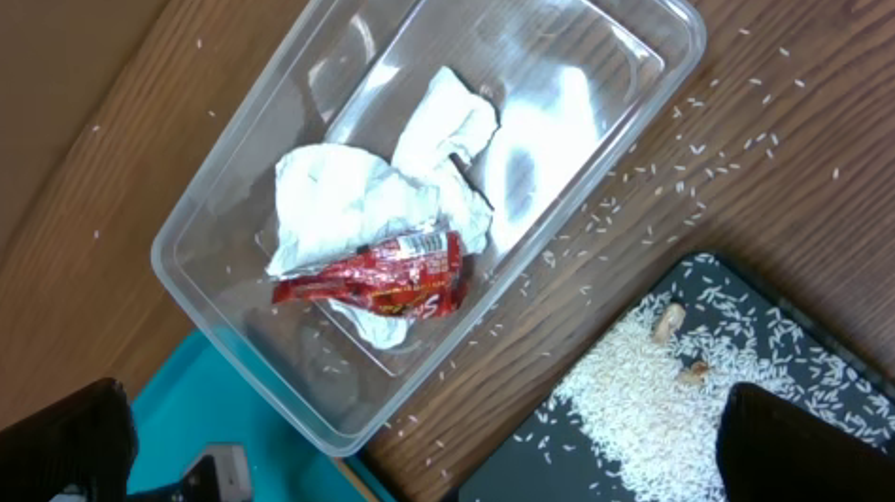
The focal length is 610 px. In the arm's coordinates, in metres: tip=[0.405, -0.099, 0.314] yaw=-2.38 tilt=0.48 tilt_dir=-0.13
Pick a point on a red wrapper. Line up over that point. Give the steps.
Red wrapper: pixel (397, 278)
Going straight down, the gripper lands at: (578, 215)
Gap right in the image ≈ -0.116 m
Gap up in the image ≈ -0.044 m
Image right, in the arm's axes = (cos(yaw), sin(yaw)) = (cos(-2.38), sin(-2.38)) = (-0.724, -0.690)
Image up, in the arm's axes = (-sin(yaw), cos(yaw)) = (0.690, -0.724)
Move = gap right · image right + gap up · image up = -0.116 · (-0.724, -0.690) + (-0.044) · (0.690, -0.724) = (0.054, 0.112) m
Target = tip + move = (0.405, -0.099) + (0.054, 0.112) = (0.459, 0.013) m
Length of the move = √(0.054² + 0.112²) = 0.124 m
Lined up before the move (within 0.02 m)? 0.124 ≥ 0.02, so no
